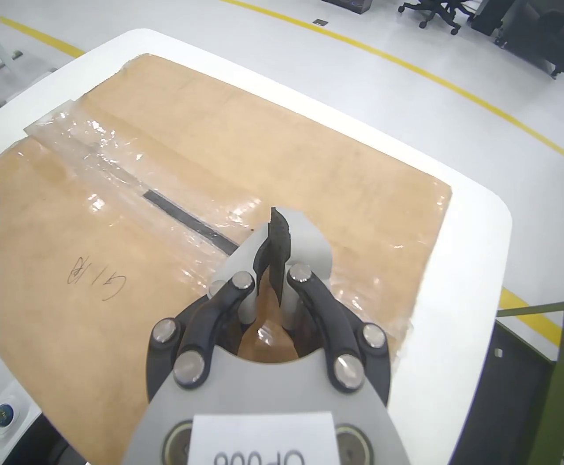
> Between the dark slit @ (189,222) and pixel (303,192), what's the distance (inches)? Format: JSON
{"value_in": 3.0}
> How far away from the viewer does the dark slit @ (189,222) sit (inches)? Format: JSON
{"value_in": 5.2}
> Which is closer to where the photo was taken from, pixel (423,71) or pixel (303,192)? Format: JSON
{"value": "pixel (303,192)"}
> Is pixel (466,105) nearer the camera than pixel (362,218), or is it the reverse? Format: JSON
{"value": "pixel (362,218)"}
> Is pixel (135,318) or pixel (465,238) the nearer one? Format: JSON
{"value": "pixel (135,318)"}
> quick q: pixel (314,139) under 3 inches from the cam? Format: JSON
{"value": false}
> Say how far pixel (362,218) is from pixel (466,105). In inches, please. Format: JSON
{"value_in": 81.2}
